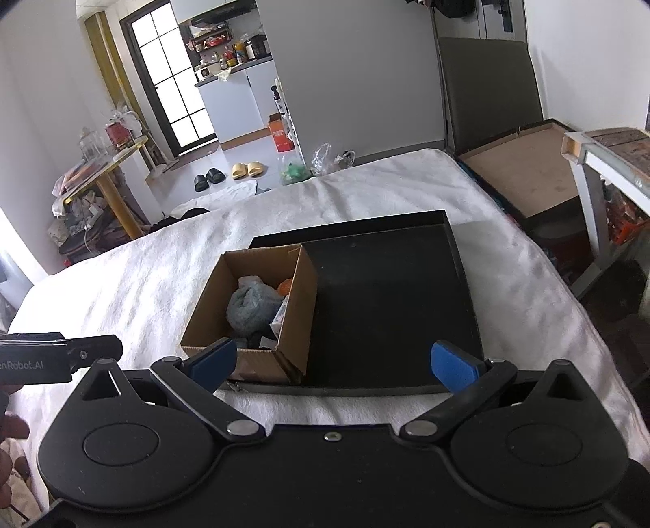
Query: The black tray at (390, 301) vs the cardboard box at (297, 321): is the first one farther from the camera? Return a boolean.
Result: true
Query: Of the spot at pixel (440, 107) and the spot at pixel (401, 316), which one is farther from the camera?
Result: the spot at pixel (440, 107)
Query: Depth estimate for the spot at pixel (397, 268), please.
Result: 52 cm
Query: Tell me the distance from the viewpoint to the spot at pixel (538, 362).
Result: 33 cm
Query: the spot at pixel (234, 45) further from lens than the spot at pixel (202, 141)
Return a boolean.
Result: false
Query: Range to the spot at pixel (289, 133)?
Result: 212 cm
